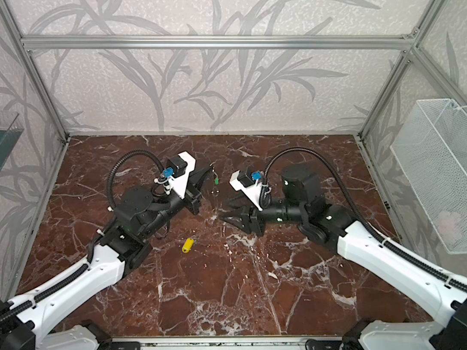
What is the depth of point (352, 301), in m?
0.844
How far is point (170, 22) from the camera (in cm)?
93.9
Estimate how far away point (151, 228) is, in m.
0.622
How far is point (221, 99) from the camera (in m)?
1.164
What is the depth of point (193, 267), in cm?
90.6
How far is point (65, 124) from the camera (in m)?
1.230
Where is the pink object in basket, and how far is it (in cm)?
(450, 226), 74.5 cm
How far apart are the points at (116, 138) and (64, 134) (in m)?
0.214
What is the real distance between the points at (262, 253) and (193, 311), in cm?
25.6
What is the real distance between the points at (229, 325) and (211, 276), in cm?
13.5
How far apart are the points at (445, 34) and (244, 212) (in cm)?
78.0
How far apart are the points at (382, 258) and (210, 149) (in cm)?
76.4
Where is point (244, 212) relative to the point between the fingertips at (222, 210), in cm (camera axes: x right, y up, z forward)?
4.1, 0.7, -7.6
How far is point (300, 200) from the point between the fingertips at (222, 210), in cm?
19.3
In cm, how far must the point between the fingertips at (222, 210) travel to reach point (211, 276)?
26.0
